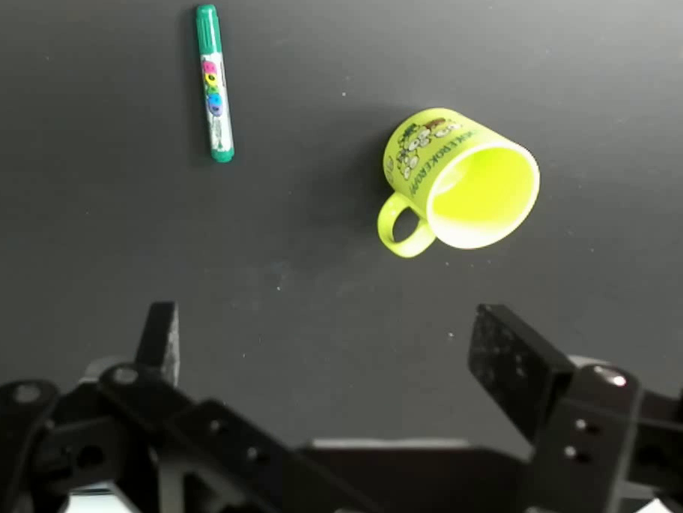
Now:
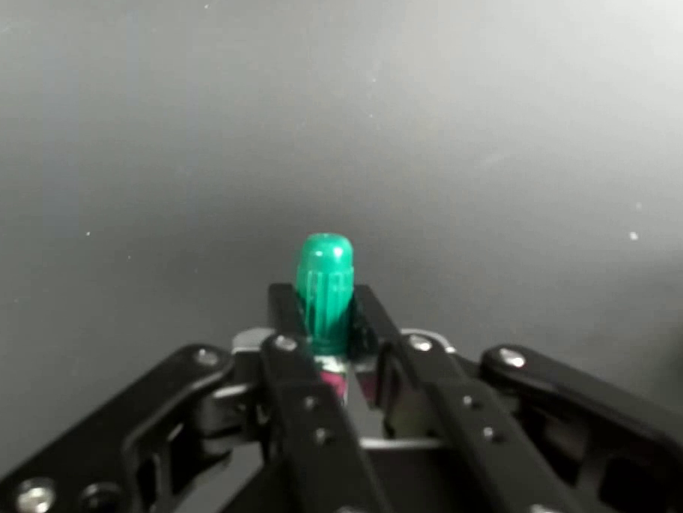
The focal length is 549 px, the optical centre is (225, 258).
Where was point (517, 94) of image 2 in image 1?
[297, 10]
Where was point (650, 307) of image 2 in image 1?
[349, 134]
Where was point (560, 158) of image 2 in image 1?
[315, 49]
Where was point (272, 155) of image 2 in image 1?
[162, 26]
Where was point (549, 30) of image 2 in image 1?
out of view
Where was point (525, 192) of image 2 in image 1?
[295, 65]
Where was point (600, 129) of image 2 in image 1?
[336, 36]
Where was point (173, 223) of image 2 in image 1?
[101, 59]
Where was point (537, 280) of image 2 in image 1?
[296, 115]
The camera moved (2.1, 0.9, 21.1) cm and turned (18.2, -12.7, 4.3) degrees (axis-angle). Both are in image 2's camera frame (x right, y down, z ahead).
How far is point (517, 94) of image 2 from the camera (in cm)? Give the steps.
Match in image 1: (297, 10)
Lens distortion: small
Corrected for the turn = (297, 10) rotated by (-18.2, 12.7, -4.3) degrees = (403, 184)
Shift in x = 403 − 517 = -114 px
Pixels from centre = 403 − 225 = 178 px
Depth = (focal length × move right − pixels from centre × move ahead) / shift = (549 × 2.1 − 178 × 21.1) / (-114) = (1152.9 − 3755.8) / (-114) = -2602.9 / (-114) = 22.8 cm
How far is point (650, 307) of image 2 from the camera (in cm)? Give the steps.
Match in image 1: (349, 134)
Lens distortion: small
Corrected for the turn = (349, 134) rotated by (-18.2, 12.7, -4.3) degrees = (478, 294)
Shift in x = 478 − 650 = -172 px
Pixels from centre = 478 − 225 = 253 px
Depth = (focal length × move right − pixels from centre × move ahead) / shift = (549 × 2.1 − 253 × 21.1) / (-172) = (1152.9 − 5338.3) / (-172) = -4185.4 / (-172) = 24.3 cm
